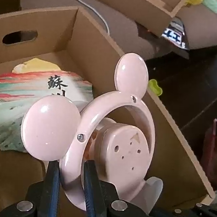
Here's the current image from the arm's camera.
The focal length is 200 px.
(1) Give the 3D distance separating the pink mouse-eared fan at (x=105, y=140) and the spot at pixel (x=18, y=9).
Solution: 35.2 centimeters.
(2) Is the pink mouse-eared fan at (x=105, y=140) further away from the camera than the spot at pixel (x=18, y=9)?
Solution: No.
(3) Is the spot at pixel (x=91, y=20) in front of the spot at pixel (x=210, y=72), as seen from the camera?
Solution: Yes.
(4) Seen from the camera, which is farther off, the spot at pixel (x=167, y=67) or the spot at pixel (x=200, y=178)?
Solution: The spot at pixel (x=167, y=67).
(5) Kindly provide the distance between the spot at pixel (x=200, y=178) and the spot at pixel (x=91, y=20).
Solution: 29.9 centimeters.
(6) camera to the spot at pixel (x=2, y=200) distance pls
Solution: 22.8 centimeters.
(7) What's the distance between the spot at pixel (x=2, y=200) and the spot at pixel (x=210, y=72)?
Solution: 151.6 centimeters.
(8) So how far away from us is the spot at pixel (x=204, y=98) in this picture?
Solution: 116.8 centimeters.
